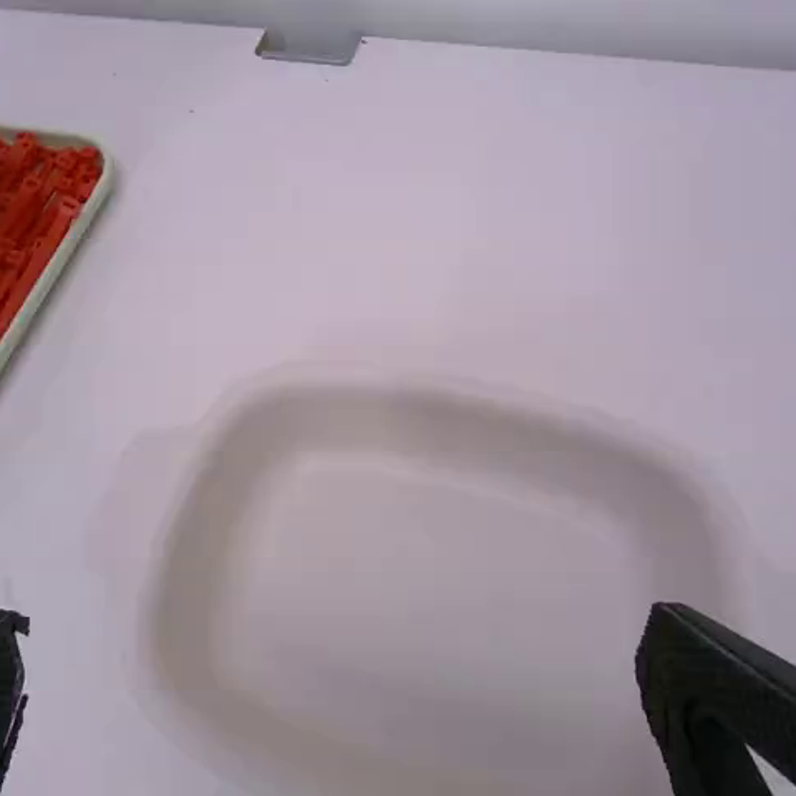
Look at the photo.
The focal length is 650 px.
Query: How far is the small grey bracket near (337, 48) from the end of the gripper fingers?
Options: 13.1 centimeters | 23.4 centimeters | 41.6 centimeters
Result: 41.6 centimeters
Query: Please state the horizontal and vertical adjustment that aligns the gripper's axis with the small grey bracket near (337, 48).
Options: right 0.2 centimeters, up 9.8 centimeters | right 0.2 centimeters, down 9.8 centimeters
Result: right 0.2 centimeters, up 9.8 centimeters
